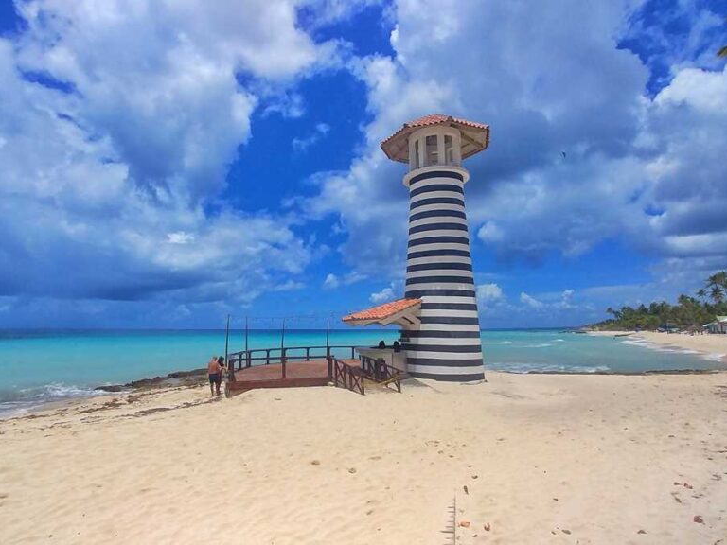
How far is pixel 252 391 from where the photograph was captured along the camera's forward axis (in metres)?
13.5

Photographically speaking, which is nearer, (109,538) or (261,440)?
(109,538)

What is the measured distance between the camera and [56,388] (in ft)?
68.5

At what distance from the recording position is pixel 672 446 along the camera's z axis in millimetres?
8844

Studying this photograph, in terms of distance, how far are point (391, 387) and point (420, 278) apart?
3645 mm

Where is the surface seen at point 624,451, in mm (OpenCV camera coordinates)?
(4295, 2987, 8446)

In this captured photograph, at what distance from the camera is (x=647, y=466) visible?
7.61m

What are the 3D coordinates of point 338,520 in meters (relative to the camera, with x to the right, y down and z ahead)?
(-0.31, 2.91, 5.59)

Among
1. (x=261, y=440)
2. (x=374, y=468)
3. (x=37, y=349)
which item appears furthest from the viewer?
(x=37, y=349)

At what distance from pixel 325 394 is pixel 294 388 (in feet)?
4.19

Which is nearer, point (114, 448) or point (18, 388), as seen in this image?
point (114, 448)

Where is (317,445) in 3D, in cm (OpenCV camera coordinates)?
(-85, 313, 862)

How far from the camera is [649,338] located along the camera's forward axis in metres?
71.1

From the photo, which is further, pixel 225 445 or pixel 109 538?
pixel 225 445

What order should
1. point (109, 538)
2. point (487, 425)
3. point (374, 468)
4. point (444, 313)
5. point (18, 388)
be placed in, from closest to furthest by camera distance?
point (109, 538)
point (374, 468)
point (487, 425)
point (444, 313)
point (18, 388)

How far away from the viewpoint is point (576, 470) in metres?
7.41

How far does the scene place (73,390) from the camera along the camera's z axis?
20.5 metres

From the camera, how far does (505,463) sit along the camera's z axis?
25.5 feet

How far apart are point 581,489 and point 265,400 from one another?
7786 millimetres

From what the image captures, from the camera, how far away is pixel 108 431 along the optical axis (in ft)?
31.0

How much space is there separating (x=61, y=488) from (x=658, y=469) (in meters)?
8.66

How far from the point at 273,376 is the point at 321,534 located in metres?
10.2

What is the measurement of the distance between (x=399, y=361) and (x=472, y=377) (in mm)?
2283
